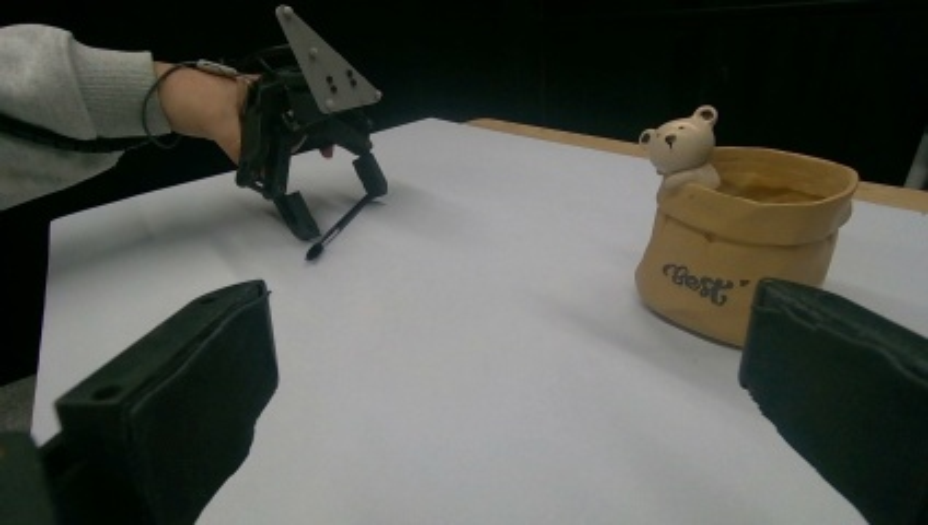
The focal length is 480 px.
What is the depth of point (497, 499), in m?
0.172
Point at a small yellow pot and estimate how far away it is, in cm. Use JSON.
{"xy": [745, 232], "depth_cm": 19.6}
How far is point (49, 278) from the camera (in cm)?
37.3
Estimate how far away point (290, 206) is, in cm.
36.9
